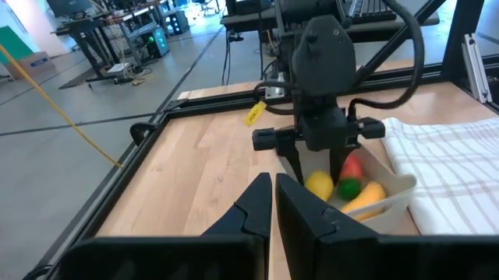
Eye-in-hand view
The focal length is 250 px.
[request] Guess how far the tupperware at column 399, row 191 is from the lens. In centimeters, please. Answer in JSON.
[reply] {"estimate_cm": 32.4}
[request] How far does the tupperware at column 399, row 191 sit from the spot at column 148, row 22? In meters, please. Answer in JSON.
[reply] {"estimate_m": 5.598}
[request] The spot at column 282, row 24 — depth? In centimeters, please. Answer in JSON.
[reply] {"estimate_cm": 31.2}
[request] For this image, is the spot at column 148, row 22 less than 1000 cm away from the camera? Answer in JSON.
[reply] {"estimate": true}
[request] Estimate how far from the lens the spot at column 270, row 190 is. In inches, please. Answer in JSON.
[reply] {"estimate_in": 3.4}
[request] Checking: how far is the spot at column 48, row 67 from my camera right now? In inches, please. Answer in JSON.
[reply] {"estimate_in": 210.8}
